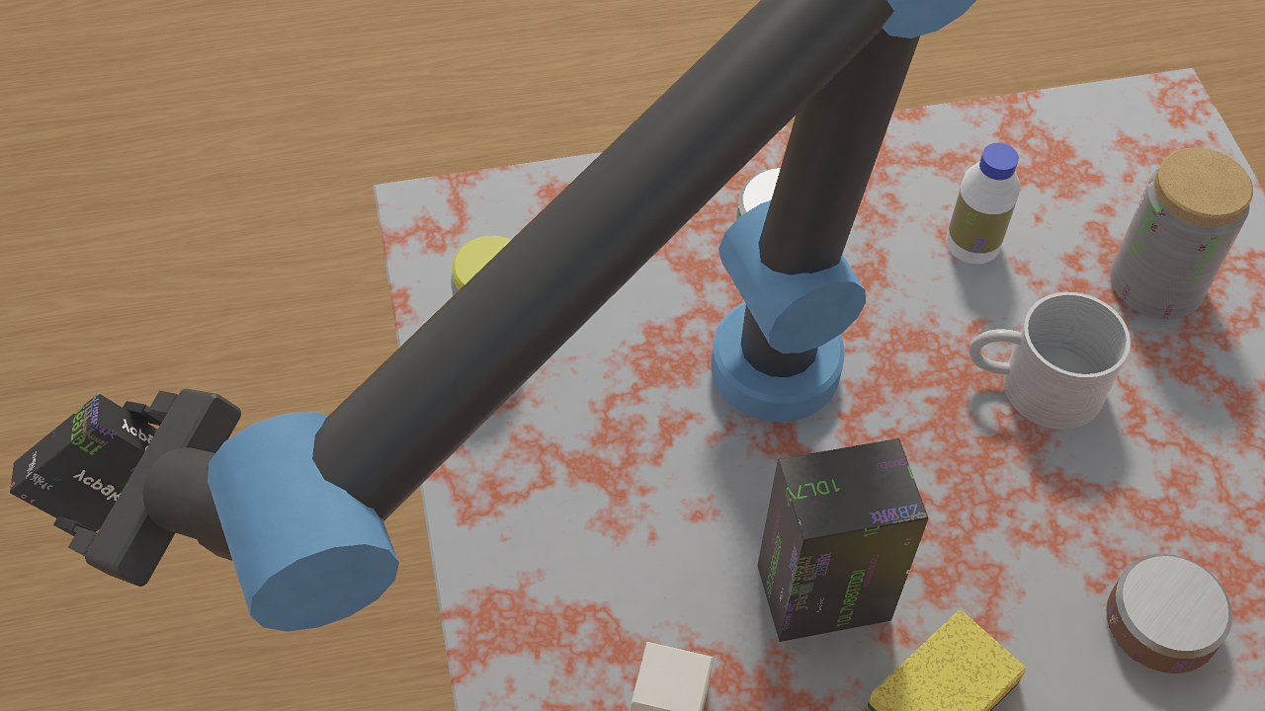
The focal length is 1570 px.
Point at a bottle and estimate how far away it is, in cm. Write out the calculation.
Position in the image: (984, 205)
Endpoints: (959, 194), (1012, 212)
Span in pixels = √((1012 - 959)² + (212 - 194)²) = 56 px
True span ≈ 4.7 cm
Distance = focal length × true span / span in pixels = 1570 × 4.7 / 56 = 131.8 cm
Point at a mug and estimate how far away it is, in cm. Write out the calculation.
Position in the image: (1069, 347)
Endpoints: (1009, 400), (1111, 308)
Span in pixels = √((1111 - 1009)² + (400 - 308)²) = 137 px
True span ≈ 10.9 cm
Distance = focal length × true span / span in pixels = 1570 × 10.9 / 137 = 124.9 cm
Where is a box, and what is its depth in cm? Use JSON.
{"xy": [839, 538], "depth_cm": 104.7}
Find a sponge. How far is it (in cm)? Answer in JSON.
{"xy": [951, 672], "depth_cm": 113.1}
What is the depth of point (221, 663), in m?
1.991
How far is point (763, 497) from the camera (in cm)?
123.9
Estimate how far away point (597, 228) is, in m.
0.875
